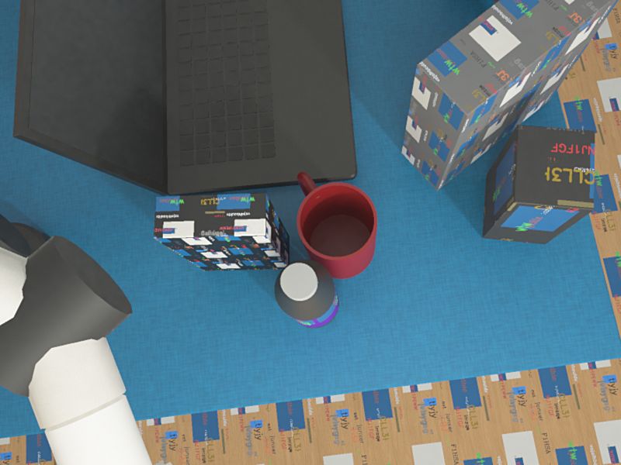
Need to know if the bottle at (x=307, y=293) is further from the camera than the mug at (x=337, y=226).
No.
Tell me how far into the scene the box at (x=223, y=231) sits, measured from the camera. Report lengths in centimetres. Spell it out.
Forty-nine centimetres.
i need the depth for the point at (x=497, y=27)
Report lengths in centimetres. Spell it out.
Forty-eight centimetres.
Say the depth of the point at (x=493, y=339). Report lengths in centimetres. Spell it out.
Sixty-one centimetres.
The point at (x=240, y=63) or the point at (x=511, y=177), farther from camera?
The point at (x=240, y=63).
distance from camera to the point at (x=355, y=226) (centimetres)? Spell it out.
Sixty-five centimetres.
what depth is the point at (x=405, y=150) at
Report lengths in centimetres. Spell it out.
Sixty-five centimetres.
